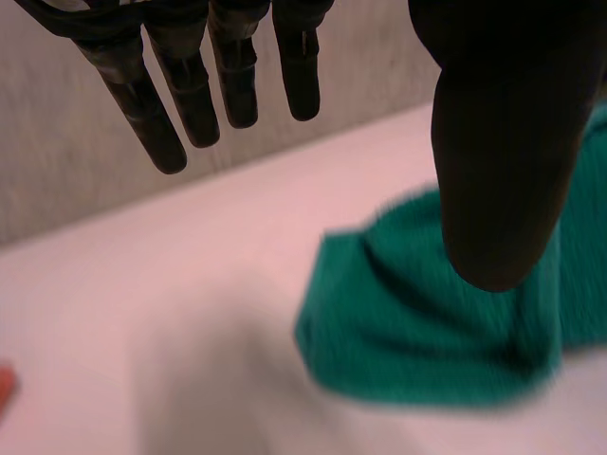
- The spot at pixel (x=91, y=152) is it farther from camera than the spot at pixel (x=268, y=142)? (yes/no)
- no
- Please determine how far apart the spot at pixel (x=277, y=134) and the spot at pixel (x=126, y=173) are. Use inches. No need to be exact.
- 11 in
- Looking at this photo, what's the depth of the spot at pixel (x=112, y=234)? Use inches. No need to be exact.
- 20 in
